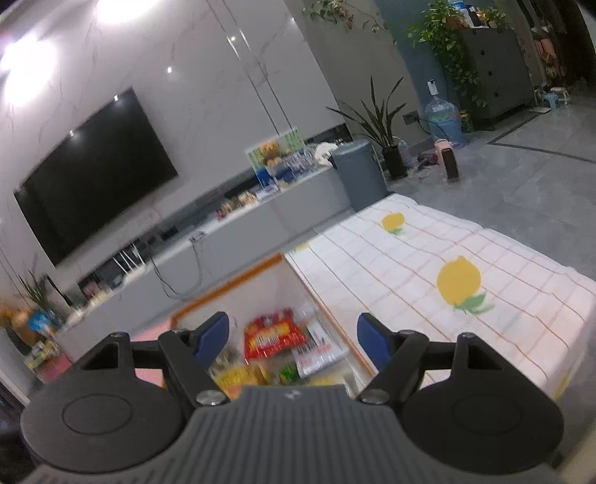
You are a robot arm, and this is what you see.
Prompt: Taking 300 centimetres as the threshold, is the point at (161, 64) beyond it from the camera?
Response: No.

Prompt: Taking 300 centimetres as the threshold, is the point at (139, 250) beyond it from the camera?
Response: No.

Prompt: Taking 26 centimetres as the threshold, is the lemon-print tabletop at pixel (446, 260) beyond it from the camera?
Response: Yes.

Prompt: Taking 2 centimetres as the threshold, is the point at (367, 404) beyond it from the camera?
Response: Yes.

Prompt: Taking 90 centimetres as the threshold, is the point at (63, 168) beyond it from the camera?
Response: Yes.

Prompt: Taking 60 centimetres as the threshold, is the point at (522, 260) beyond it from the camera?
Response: No.

